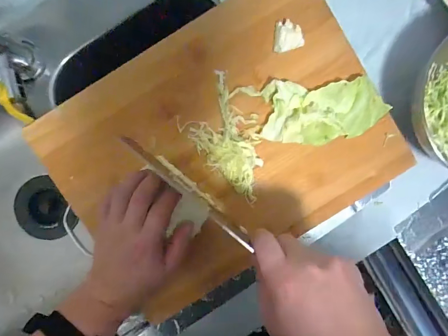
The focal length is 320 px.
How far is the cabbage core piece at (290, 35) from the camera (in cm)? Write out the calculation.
Endpoints: (288, 18), (288, 51)
Actual size: about 3.7 cm
Size in the image = 51 - 18 = 33 px
Depth = focal length * actual size / size in the image = 320 * 3.7 / 33 = 35.9 cm
